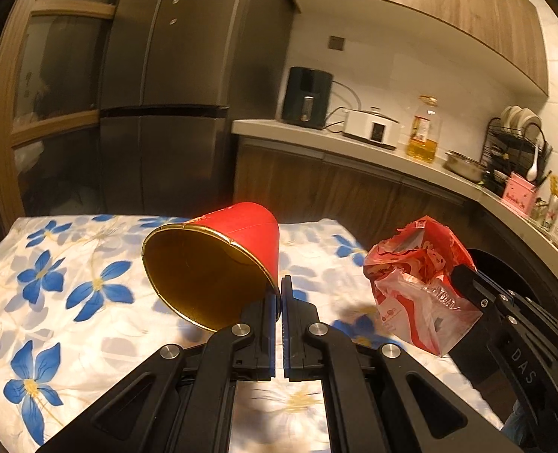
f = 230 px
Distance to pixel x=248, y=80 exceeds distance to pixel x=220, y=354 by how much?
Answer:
Around 70.9 centimeters.
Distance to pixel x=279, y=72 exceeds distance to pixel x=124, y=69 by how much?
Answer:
Around 42.0 centimeters.
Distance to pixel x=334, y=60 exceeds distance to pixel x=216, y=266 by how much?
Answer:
Around 87.2 centimeters.
